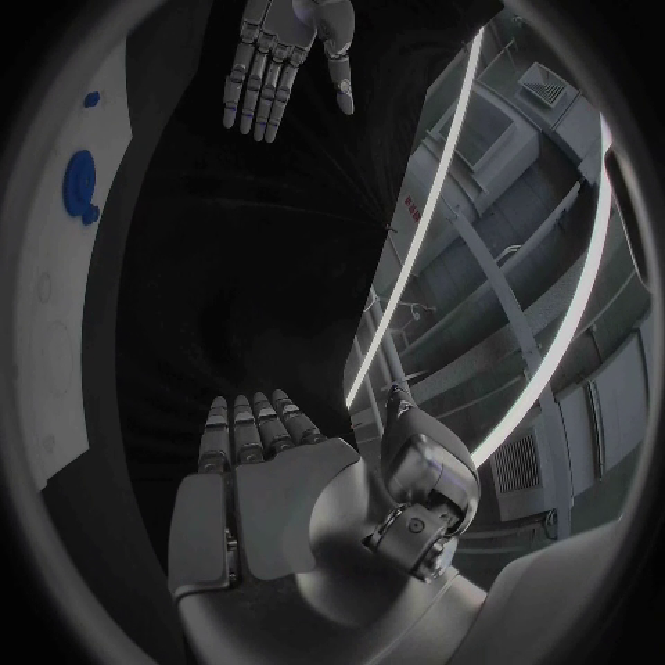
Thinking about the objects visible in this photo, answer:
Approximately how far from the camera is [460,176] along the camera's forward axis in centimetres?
165.3
